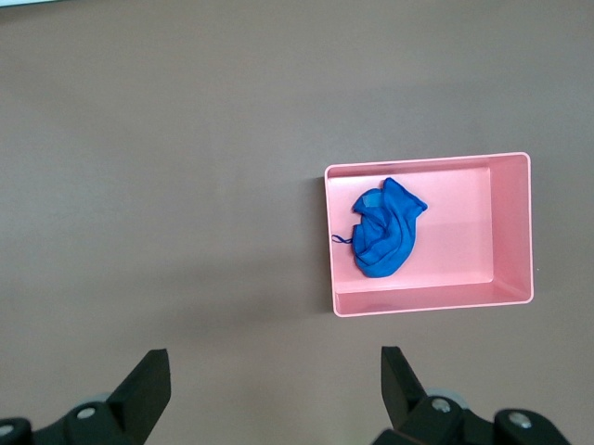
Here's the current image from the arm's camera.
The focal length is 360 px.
What's the range from the camera to point (x=57, y=143)? about 65.2 cm
Tell me how far it is between point (x=291, y=260) and point (x=552, y=185). about 49.9 cm
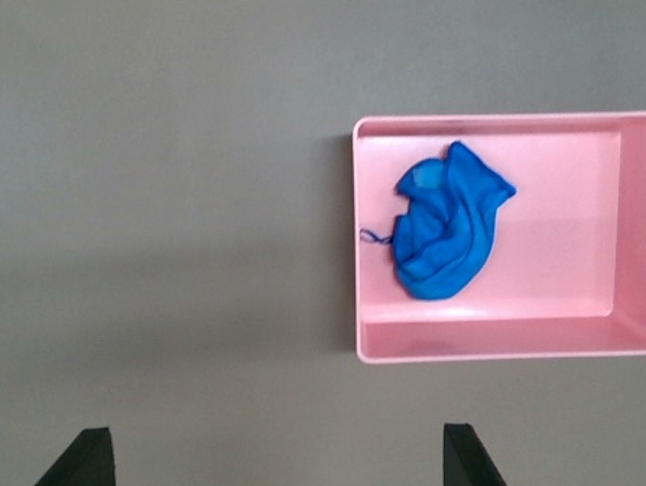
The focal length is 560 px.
What's the range from the camera to point (x=31, y=316)? about 65.3 cm
Tell me how far it is between point (x=562, y=262) and point (x=606, y=352). about 11.8 cm
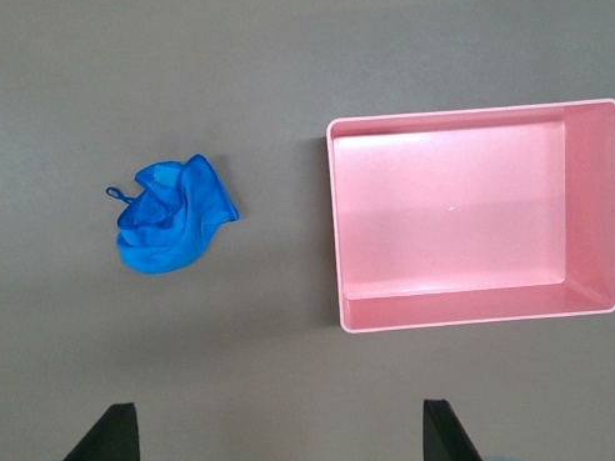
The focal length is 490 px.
What's the range from the camera to point (x=305, y=195)? about 63.2 cm
Tell me how far it is between point (x=305, y=195) and point (x=550, y=392). about 43.8 cm
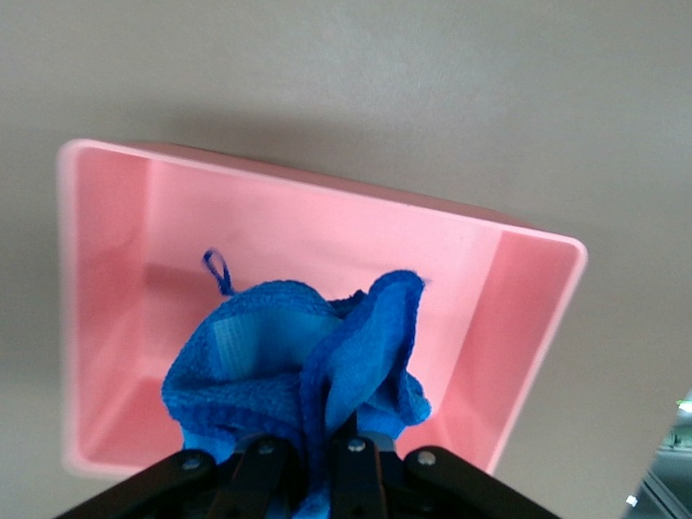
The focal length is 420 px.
What's the range from the camera to point (x=507, y=348)? about 33.3 cm
Tell me how far it is between point (x=534, y=388) and point (x=406, y=43). about 35.1 cm
